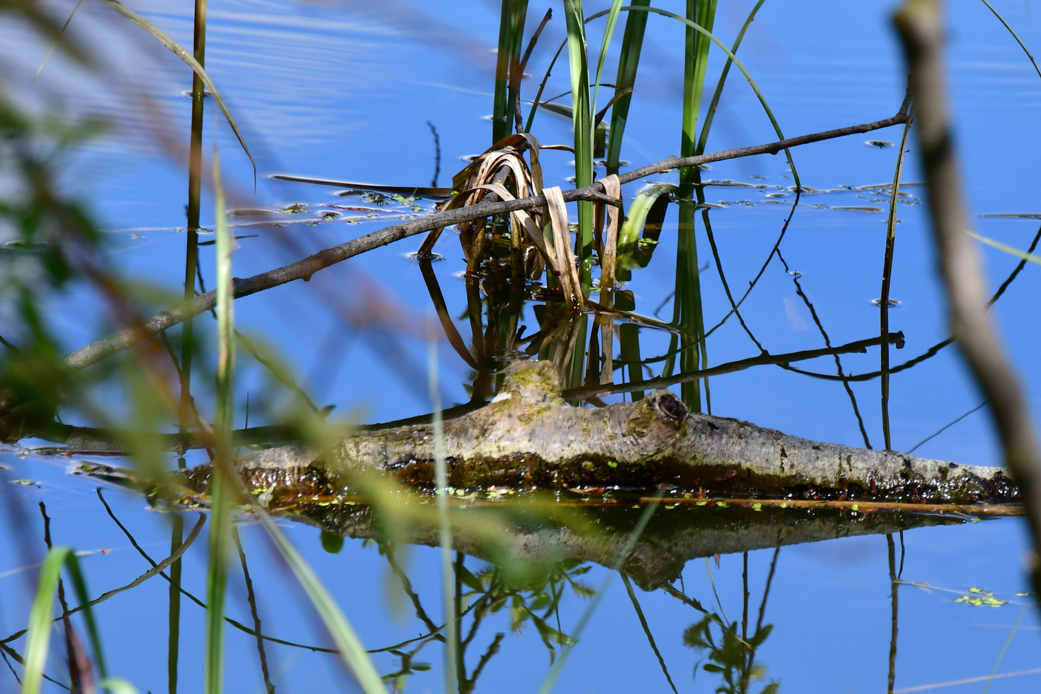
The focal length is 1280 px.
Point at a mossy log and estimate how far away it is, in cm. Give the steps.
Pixel: (616, 455)
Edges: (186, 473), (1010, 480)
Apparent size = √((1010 − 186)² + (480 − 473)²) = 824 px
Actual size ≈ 115.9 cm
Depth = focal length × actual size ÷ apparent size = 1280 × 115.9 ÷ 824 = 180.0 cm
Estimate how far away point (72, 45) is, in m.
0.858
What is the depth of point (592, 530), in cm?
171.9
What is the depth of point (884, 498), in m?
1.775
